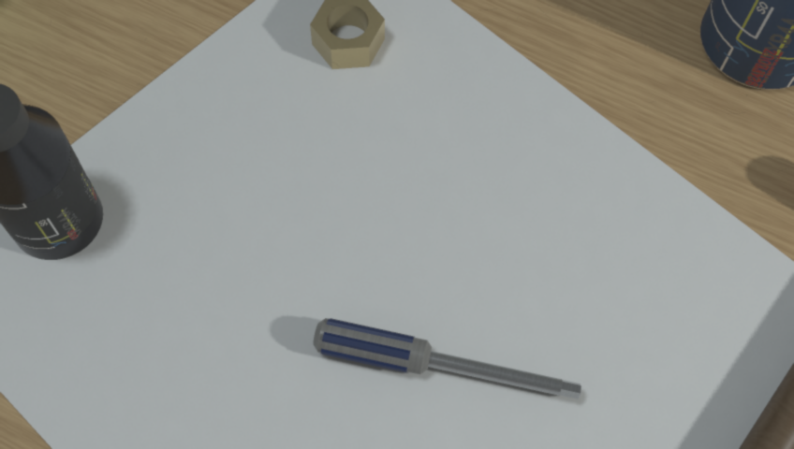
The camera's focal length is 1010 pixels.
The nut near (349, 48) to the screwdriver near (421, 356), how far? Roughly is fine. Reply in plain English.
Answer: Straight-line distance, the nut near (349, 48) to the screwdriver near (421, 356): 0.19 m.
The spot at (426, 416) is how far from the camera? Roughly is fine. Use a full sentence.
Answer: The camera sees the spot at (426, 416) at a depth of 0.52 m.
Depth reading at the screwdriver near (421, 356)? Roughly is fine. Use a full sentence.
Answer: The screwdriver near (421, 356) lies at roughly 0.51 m from the camera.
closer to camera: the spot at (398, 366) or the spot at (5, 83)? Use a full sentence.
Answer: In this photo, of the spot at (398, 366) and the spot at (5, 83), the one closer to the camera is the spot at (398, 366).
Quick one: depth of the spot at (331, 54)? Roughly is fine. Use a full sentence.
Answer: The spot at (331, 54) lies at roughly 0.59 m from the camera.
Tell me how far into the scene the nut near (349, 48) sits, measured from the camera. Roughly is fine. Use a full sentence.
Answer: The nut near (349, 48) has a depth from the camera of 0.59 m.
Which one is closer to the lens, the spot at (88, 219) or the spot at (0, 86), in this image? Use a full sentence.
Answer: Of the spot at (0, 86) and the spot at (88, 219), the one nearer the lens is the spot at (0, 86).
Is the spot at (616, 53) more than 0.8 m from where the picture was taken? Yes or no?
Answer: No.
